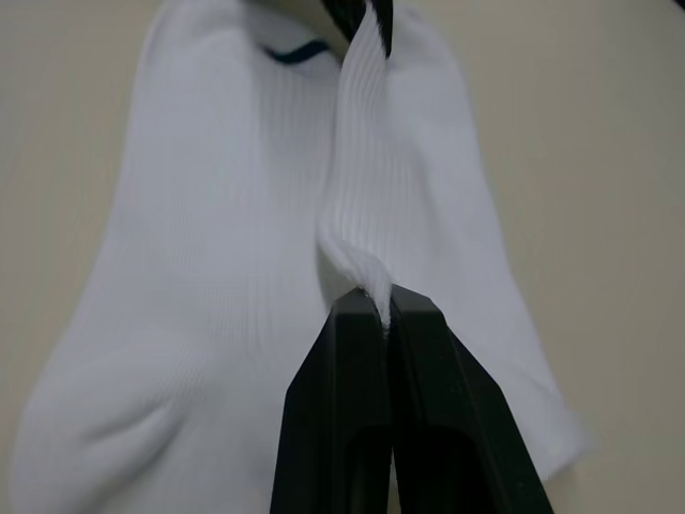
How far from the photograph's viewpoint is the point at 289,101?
0.529 ft

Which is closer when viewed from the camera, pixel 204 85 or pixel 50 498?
pixel 50 498

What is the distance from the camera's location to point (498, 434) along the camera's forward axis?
0.192 ft

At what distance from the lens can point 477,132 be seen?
0.199 metres

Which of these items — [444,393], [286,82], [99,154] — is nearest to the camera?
[444,393]

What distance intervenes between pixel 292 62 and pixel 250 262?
101mm

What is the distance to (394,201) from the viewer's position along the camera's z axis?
0.434 feet

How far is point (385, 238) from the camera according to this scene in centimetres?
12.2

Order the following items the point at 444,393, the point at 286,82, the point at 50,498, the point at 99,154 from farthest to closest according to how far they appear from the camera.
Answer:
the point at 286,82 > the point at 99,154 > the point at 50,498 > the point at 444,393

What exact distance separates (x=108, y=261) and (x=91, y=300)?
11mm

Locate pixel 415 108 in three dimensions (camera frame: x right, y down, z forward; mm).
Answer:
(32, -62, 175)

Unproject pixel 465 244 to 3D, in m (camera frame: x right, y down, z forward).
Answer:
(0.042, -0.004, 0.141)

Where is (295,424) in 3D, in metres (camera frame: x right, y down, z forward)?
(-0.006, 0.024, 0.061)

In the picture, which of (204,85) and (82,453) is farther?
(204,85)

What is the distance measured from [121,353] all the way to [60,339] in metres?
0.017

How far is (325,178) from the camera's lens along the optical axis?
0.447ft

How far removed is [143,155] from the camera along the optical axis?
13.3 centimetres

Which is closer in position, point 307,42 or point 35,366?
point 35,366

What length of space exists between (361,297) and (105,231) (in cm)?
7.9

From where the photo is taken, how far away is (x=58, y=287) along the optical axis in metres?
0.108

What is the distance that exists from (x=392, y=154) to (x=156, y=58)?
3.78 inches

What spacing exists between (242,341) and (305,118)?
91mm

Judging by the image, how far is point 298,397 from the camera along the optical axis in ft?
0.212
